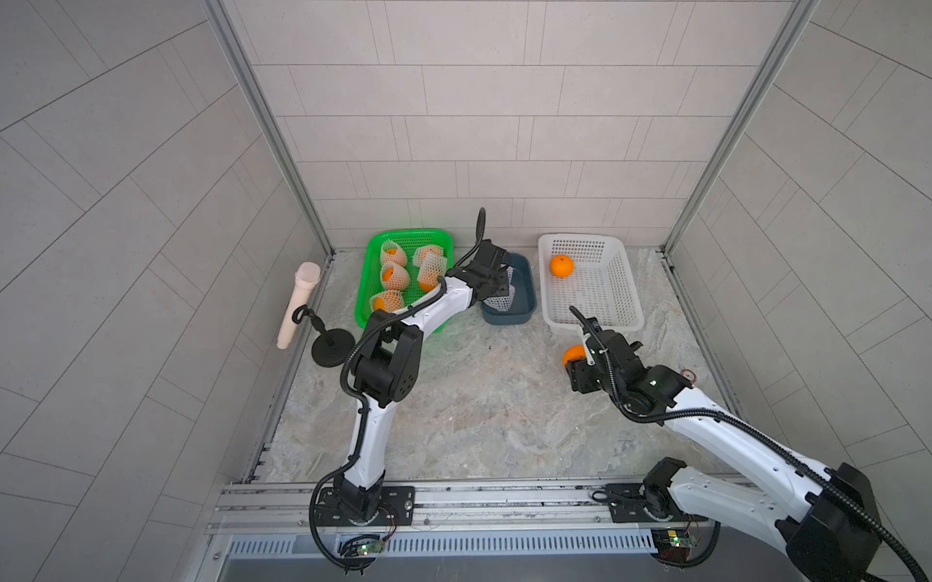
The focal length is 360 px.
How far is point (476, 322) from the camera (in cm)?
103.9
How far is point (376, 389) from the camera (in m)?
0.565
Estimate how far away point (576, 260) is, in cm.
116.6
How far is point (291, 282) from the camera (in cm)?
77.5
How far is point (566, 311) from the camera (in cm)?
105.7
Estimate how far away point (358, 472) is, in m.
0.619
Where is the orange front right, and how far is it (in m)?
(561, 266), 1.122 m
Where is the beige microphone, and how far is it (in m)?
(307, 274), 0.763 m
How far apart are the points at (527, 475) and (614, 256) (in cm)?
67.6
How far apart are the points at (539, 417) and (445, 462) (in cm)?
24.2
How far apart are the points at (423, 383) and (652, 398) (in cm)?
56.1
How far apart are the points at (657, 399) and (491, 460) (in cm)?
42.6
